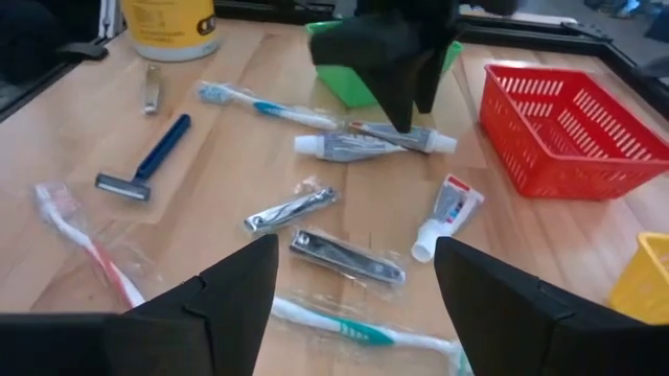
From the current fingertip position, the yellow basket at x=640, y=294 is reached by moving 171 millimeters to the right, 71 millimeters down and 69 millimeters forward.
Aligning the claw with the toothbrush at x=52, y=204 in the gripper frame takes 214 millimeters to the left and 40 millimeters down.
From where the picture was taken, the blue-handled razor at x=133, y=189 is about 255 millimeters away.
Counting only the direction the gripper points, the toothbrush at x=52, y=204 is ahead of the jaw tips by 129 millimeters.
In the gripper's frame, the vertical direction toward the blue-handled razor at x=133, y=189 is down.
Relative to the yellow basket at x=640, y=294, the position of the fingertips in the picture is higher.
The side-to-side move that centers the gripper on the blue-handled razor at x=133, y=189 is 161 millimeters to the left.
